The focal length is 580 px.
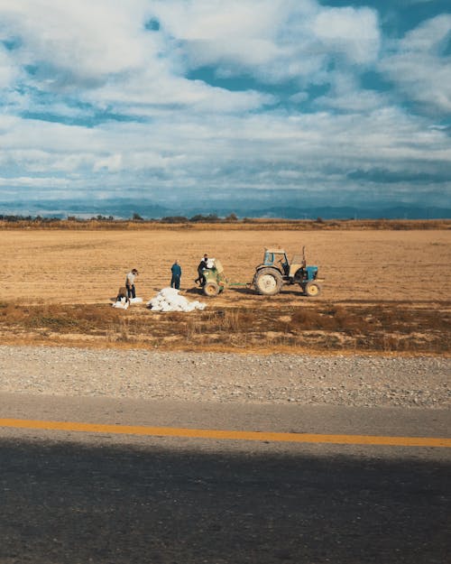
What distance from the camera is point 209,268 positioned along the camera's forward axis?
78.6ft

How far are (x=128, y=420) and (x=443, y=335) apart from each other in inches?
468

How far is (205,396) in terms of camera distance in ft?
25.2

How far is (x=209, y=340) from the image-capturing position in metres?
14.4

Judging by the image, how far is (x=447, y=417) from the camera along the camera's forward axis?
22.4 feet

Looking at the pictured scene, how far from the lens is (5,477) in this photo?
5035mm

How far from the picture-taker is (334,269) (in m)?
35.5

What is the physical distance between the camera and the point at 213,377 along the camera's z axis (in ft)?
29.1

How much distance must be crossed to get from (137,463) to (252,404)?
2.24m

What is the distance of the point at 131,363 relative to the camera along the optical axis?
10.0 meters

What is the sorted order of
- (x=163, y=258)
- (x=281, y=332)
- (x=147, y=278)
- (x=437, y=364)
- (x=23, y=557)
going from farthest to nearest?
(x=163, y=258), (x=147, y=278), (x=281, y=332), (x=437, y=364), (x=23, y=557)

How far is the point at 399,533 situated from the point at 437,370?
576 cm

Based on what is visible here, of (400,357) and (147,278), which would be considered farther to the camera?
(147,278)

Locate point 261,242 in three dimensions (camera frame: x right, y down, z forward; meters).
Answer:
(3.76, -4.19, 61.09)

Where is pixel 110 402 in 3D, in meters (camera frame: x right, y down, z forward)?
(-1.46, 1.53, 7.37)

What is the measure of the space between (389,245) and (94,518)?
53.6 meters

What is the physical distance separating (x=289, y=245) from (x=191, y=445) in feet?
170

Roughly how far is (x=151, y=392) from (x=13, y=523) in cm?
365

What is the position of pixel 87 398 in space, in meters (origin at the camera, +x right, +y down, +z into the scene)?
(-1.79, 1.52, 7.54)

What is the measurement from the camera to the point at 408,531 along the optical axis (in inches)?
167

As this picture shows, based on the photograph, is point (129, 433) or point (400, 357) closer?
point (129, 433)

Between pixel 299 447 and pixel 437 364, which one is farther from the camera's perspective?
pixel 437 364

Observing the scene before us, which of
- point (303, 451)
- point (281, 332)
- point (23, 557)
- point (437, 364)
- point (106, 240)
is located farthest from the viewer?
point (106, 240)
